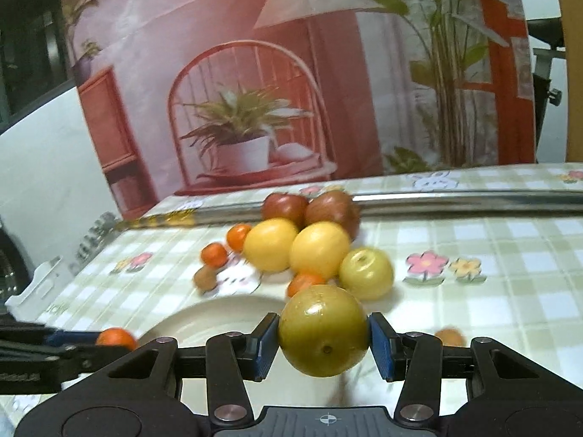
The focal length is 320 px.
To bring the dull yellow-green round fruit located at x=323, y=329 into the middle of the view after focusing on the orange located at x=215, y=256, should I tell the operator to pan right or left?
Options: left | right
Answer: right
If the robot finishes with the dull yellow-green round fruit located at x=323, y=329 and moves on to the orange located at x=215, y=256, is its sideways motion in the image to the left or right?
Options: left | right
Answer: left
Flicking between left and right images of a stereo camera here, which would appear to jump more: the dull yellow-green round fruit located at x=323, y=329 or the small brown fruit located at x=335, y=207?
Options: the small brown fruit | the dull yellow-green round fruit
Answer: the dull yellow-green round fruit
